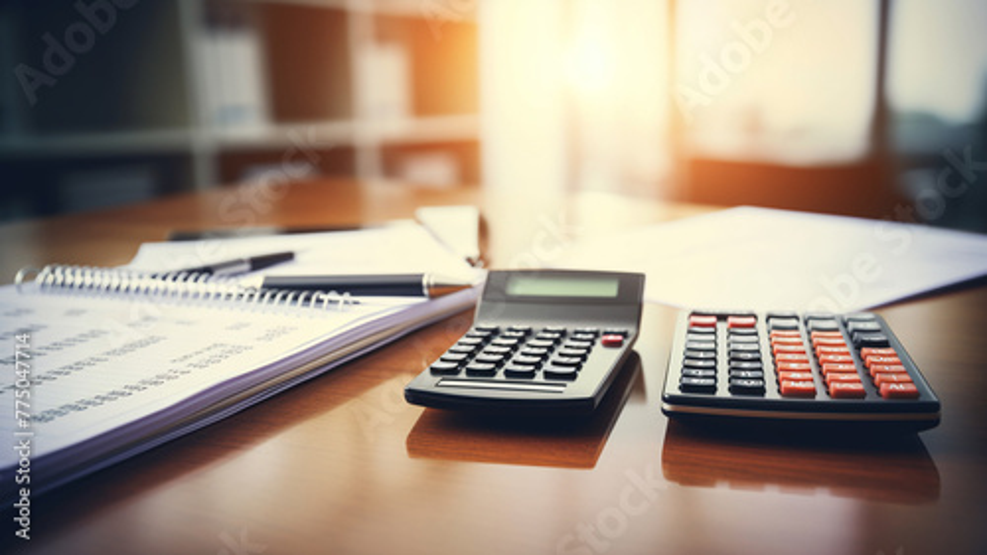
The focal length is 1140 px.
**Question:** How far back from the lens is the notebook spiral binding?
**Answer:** 624 mm

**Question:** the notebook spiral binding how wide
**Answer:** 15 mm

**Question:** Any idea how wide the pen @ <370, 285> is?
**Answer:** 11 mm

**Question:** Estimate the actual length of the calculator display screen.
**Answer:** 58 mm

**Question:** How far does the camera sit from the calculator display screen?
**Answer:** 593 mm

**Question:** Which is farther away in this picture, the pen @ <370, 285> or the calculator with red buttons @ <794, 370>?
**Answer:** the pen

